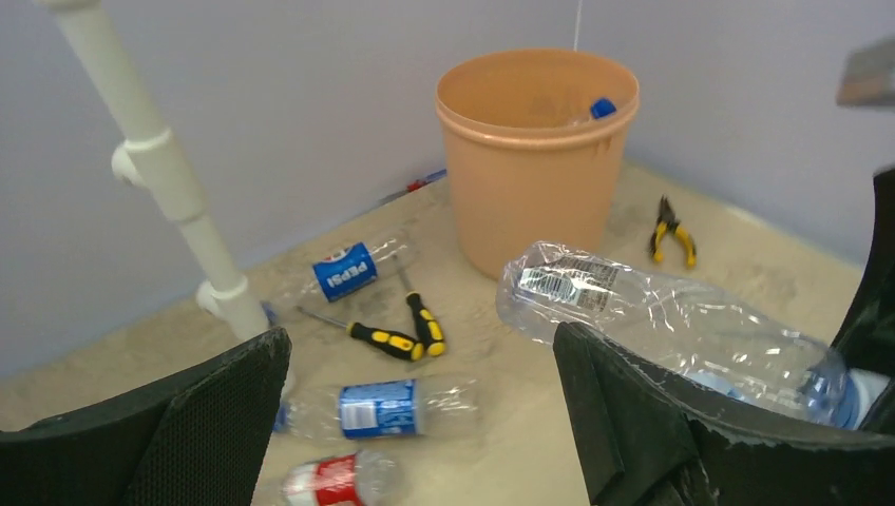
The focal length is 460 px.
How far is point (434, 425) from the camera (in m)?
0.46
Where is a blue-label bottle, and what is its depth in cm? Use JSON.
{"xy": [375, 409], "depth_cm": 45.2}
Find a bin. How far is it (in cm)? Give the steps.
Pixel: (538, 200)
Edge pixels: (448, 174), (624, 143)
Apparent span = sqrt((624 - 448)**2 + (174 - 143)**2) = 179 px
Physical span ~ 20.7 cm
Distance from the camera = focal length * physical span / apparent span = 460 * 20.7 / 179 = 53.2 cm
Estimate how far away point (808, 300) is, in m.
0.58
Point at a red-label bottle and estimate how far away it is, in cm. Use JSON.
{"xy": [332, 480], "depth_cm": 39.5}
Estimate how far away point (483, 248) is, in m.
0.61
